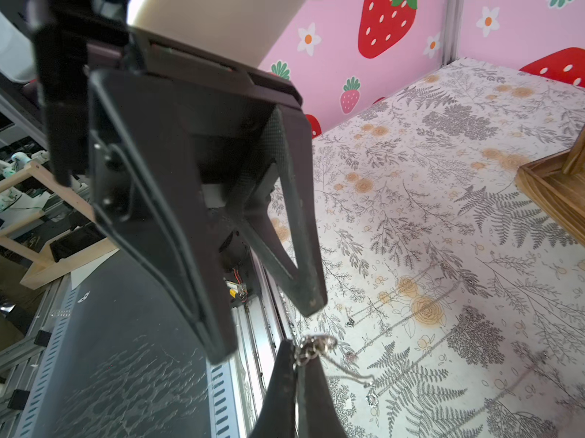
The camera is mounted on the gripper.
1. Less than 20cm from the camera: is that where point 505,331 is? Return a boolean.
False
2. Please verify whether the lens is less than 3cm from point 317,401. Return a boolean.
False
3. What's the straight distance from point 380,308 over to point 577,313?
~22.2cm.
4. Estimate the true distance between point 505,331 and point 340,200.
~32.1cm.
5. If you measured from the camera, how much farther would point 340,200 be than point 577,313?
~23.6cm.
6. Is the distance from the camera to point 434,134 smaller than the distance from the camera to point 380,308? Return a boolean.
False
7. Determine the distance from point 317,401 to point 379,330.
~32.5cm.
